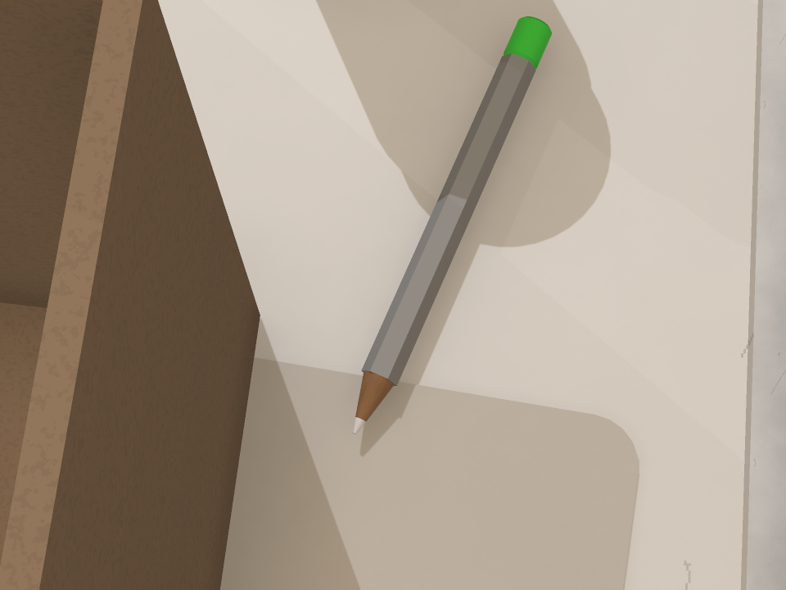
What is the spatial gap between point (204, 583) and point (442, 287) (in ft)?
0.375

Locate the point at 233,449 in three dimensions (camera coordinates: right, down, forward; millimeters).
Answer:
(-43, 42, 429)

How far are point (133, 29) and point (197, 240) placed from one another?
0.088 metres

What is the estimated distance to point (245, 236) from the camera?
1.518 feet

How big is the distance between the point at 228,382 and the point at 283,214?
7.9 centimetres

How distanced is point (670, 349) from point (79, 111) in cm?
22.0

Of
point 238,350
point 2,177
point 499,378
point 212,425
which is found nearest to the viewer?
point 2,177

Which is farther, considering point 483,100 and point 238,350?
point 483,100

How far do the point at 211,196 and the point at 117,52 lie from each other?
97 millimetres

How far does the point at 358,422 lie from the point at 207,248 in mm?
116

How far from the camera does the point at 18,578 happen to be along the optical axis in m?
0.219

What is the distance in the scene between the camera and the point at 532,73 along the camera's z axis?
0.468 m

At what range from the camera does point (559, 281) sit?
1.507 ft

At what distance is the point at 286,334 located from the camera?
17.92 inches

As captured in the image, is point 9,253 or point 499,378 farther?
point 499,378

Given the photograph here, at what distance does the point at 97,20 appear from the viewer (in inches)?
9.82

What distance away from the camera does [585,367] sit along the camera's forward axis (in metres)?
0.453

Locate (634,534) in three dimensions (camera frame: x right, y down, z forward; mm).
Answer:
(68, 67, 441)

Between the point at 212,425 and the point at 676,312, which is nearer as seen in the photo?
the point at 212,425

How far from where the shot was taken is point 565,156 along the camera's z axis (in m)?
0.469

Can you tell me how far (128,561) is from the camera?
0.286 meters

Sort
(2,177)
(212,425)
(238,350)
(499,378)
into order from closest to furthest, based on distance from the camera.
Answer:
(2,177)
(212,425)
(238,350)
(499,378)

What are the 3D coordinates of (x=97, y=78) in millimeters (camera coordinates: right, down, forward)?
(-45, -33, 238)
